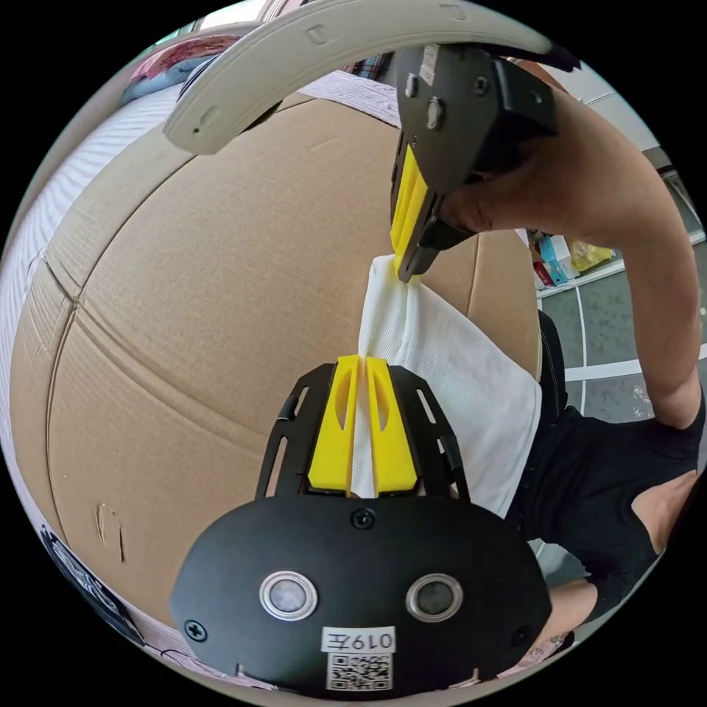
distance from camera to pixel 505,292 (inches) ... 18
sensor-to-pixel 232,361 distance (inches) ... 9
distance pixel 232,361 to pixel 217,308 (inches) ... 3
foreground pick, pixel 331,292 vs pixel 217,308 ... pixel 217,308
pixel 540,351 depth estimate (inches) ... 19
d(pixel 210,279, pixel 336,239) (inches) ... 8
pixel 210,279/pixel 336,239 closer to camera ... pixel 210,279
